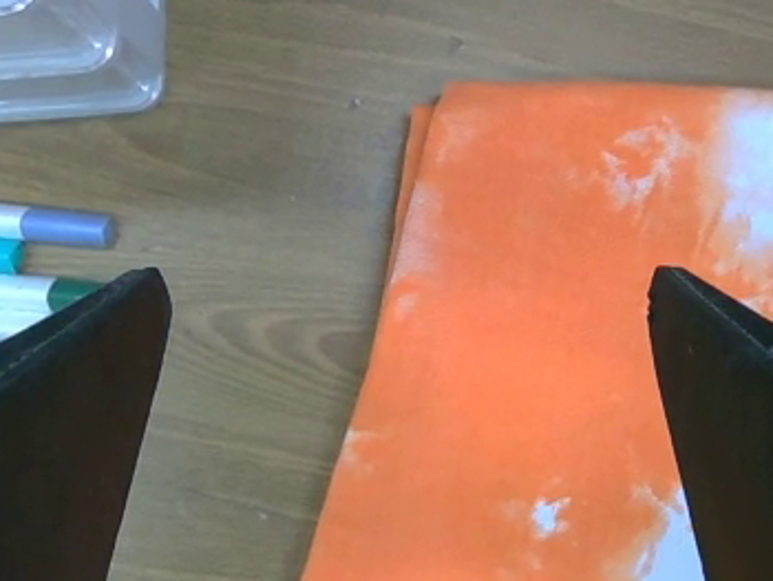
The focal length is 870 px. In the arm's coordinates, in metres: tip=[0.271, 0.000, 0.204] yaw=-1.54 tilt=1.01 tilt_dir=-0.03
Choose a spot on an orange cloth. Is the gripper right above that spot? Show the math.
Orange cloth: at (610, 370)
Where the gripper would land: (379, 292)
Gap right in the picture ~ 0.084 m
Gap up in the picture ~ -0.029 m
Picture right, in the arm's axes = (cos(yaw), sin(yaw)) = (cos(-1.54), sin(-1.54)) = (0.031, -1.000)
Picture up, in the arm's axes = (-sin(yaw), cos(yaw)) = (1.000, 0.031)
Move = gap right * picture right + gap up * picture up = 0.084 * (0.031, -1.000) + (-0.029) * (1.000, 0.031) = (-0.026, -0.085) m
Target = tip + move = (0.271, 0.000) + (-0.026, -0.085) = (0.245, -0.085) m
Length of the move = sqrt((-0.026)**2 + (-0.085)**2) = 0.089 m
Lined up (within 0.02 m)? 0.089 >= 0.02, so no
